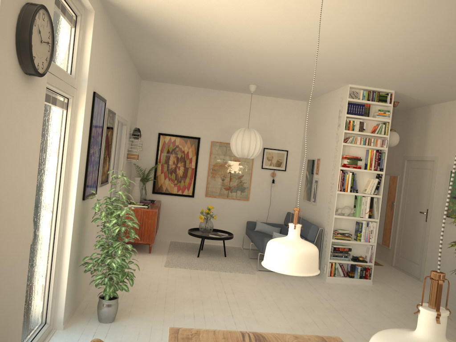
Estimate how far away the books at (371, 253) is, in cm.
598.9
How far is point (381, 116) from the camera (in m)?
5.928
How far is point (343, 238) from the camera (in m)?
5.905
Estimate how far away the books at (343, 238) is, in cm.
590.1
